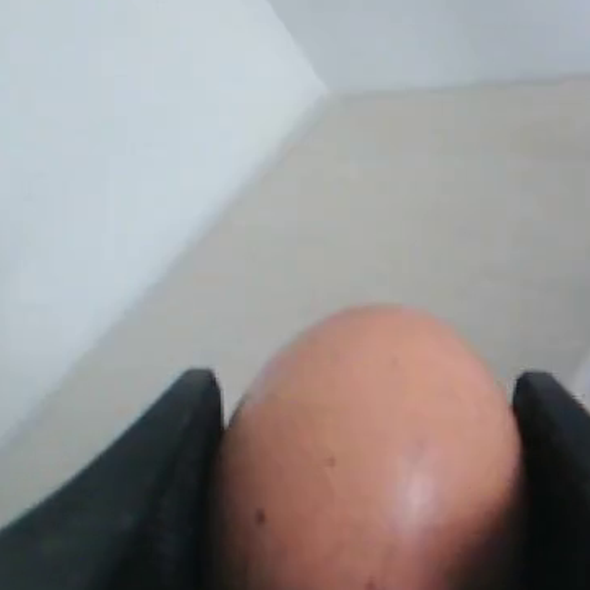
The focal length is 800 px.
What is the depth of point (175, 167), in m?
0.888
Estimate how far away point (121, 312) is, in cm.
85.9
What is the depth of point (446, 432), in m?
0.092
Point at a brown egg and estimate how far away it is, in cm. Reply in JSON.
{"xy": [366, 509], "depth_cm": 8.5}
